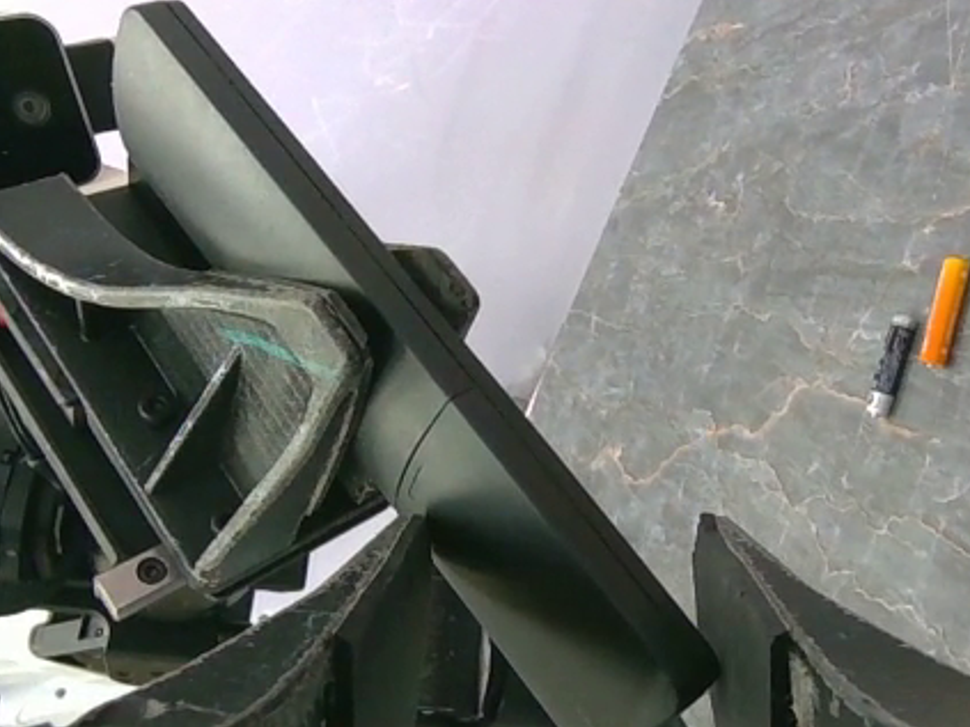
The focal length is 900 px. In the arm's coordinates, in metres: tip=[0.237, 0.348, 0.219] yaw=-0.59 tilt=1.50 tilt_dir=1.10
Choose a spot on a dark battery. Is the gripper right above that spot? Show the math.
Dark battery: at (902, 331)
Spot straight below the gripper: (560, 535)
Gap right in the image ≈ -0.064 m (as if seen from straight overhead; perspective puts the point's pixel right of the landing spot)
Gap up in the image ≈ 0.162 m
Image right, in the arm's axes = (cos(yaw), sin(yaw)) = (cos(-0.59), sin(-0.59)) = (0.831, -0.556)
Image up, in the arm's axes = (-sin(yaw), cos(yaw)) = (0.556, 0.831)
Move = gap right × image right + gap up × image up = -0.064 × (0.831, -0.556) + 0.162 × (0.556, 0.831) = (0.037, 0.170) m
Goal = tip + move = (0.237, 0.348) + (0.037, 0.170) = (0.274, 0.518) m
Distance to move = √(0.037² + 0.170²) = 0.174 m
Lined up (within 0.02 m)? 0.174 ≥ 0.02, so no
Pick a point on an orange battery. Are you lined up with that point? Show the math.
Orange battery: at (952, 285)
Spot straight below the gripper: (560, 535)
Gap right in the image ≈ -0.036 m (as if seen from straight overhead; perspective puts the point's pixel right of the landing spot)
Gap up in the image ≈ 0.165 m
Image right, in the arm's axes = (cos(yaw), sin(yaw)) = (cos(-0.59), sin(-0.59)) = (0.831, -0.556)
Image up, in the arm's axes = (-sin(yaw), cos(yaw)) = (0.556, 0.831)
Move = gap right × image right + gap up × image up = -0.036 × (0.831, -0.556) + 0.165 × (0.556, 0.831) = (0.062, 0.157) m
Goal = tip + move = (0.237, 0.348) + (0.062, 0.157) = (0.299, 0.505) m
Distance to move = √(0.062² + 0.157²) = 0.169 m
Lined up (within 0.02 m)? 0.169 ≥ 0.02, so no
